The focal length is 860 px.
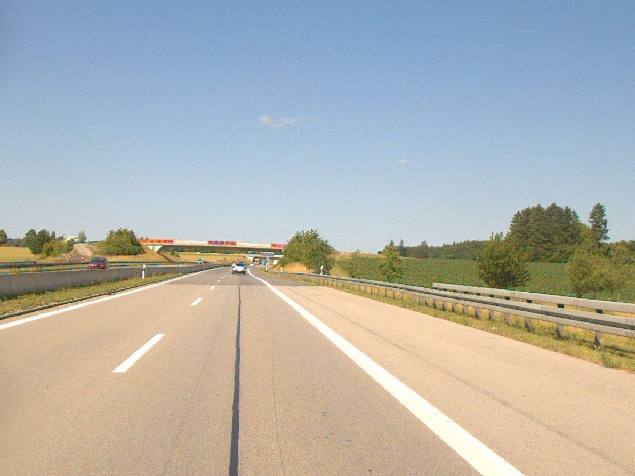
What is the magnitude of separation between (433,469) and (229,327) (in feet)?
43.4

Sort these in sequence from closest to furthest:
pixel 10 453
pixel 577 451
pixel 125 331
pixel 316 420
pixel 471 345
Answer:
1. pixel 10 453
2. pixel 577 451
3. pixel 316 420
4. pixel 471 345
5. pixel 125 331

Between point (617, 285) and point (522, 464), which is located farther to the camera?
point (617, 285)

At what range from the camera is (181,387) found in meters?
10.2

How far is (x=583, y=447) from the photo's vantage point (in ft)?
24.1

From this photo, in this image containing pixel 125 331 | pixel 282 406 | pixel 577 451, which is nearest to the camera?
pixel 577 451

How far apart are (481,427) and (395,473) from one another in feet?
6.76

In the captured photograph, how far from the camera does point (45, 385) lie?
33.8ft

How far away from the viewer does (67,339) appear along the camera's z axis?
1595 centimetres

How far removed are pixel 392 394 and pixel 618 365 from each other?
16.5 feet

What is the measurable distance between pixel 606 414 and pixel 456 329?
11.1m

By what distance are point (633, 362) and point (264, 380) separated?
230 inches

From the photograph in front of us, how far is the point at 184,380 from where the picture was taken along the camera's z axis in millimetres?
10877

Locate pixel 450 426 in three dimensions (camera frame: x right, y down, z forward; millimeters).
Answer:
(1272, 1726, 8314)

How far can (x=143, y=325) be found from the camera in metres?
19.6

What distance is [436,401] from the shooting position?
962 cm

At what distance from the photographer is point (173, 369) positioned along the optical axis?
11847mm

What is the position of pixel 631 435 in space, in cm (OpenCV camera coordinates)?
(282, 170, 791)

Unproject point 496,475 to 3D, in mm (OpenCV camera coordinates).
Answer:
(1302, 1658, 6344)

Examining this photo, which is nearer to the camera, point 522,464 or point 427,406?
point 522,464

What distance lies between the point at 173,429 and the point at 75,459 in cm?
141

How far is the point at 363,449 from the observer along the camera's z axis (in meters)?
7.09

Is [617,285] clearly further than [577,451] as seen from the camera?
Yes
